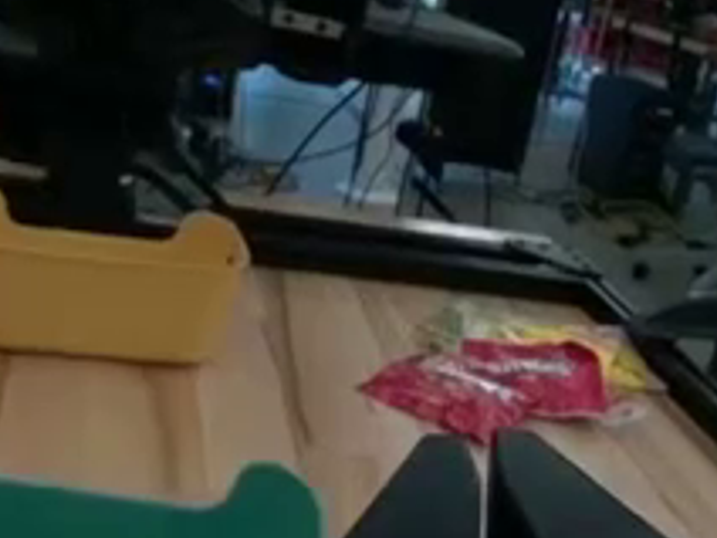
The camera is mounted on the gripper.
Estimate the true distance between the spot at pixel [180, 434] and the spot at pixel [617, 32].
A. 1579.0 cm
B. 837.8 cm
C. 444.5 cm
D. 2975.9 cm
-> C
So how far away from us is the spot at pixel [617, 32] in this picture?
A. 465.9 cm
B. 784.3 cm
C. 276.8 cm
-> A
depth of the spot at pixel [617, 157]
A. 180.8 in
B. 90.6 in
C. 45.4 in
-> A
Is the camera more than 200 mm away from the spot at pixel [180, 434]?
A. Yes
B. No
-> A
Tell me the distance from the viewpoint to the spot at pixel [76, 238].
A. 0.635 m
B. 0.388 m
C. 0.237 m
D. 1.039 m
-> A
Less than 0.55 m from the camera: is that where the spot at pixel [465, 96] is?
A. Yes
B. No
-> B
